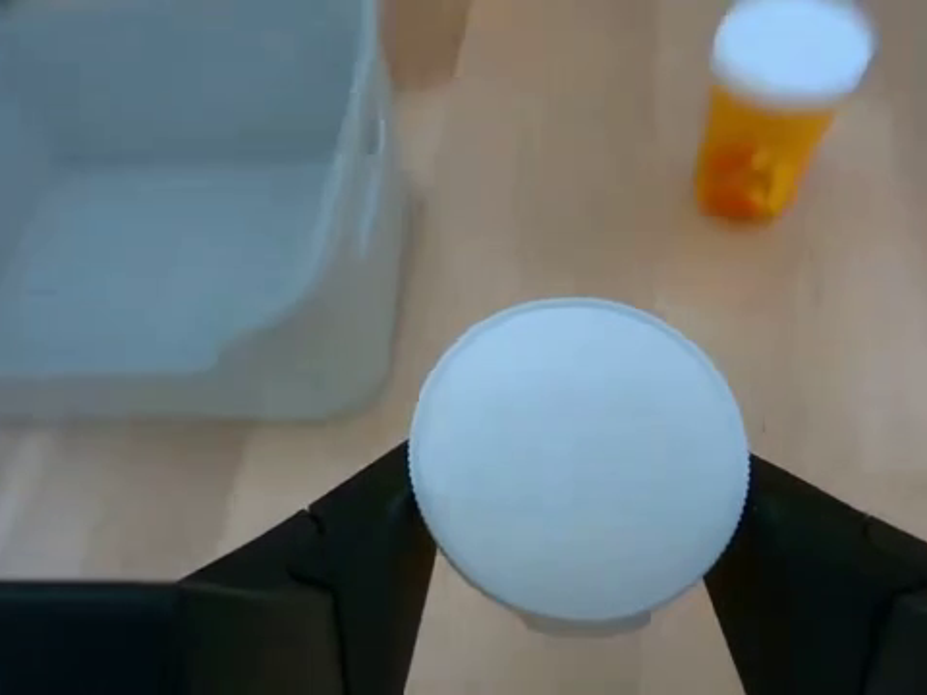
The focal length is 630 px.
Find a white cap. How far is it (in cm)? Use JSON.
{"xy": [578, 450], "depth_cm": 8.2}
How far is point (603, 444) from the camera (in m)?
0.082
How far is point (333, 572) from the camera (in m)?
0.060
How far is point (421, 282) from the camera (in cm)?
24.4
